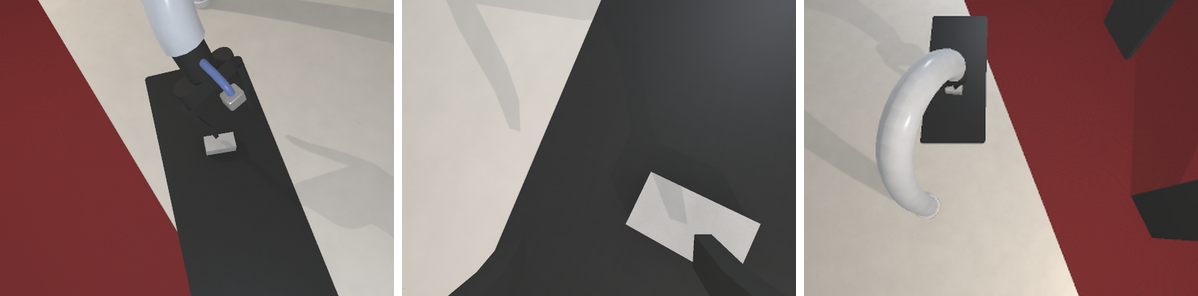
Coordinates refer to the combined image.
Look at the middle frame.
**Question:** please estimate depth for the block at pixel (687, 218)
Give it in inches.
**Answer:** ~5.9 inches

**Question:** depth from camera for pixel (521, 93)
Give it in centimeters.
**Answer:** ~22.2 centimeters

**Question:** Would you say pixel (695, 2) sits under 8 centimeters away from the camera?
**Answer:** no

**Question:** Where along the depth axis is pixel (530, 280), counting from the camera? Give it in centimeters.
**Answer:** ~18.8 centimeters

